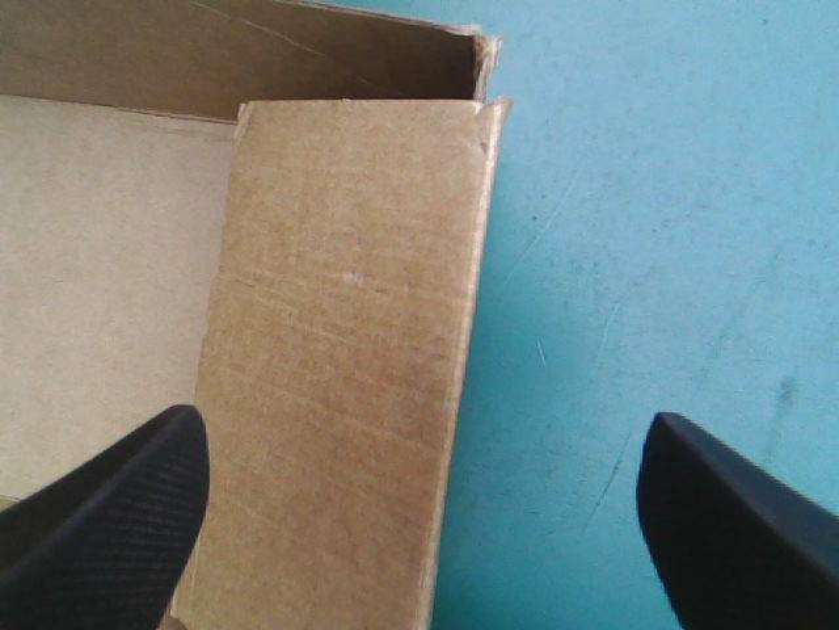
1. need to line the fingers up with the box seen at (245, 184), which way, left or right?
Left.
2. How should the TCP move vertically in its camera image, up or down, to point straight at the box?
Up.
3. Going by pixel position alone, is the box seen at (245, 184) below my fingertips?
No.
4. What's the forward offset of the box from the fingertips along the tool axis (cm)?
8.9 cm.
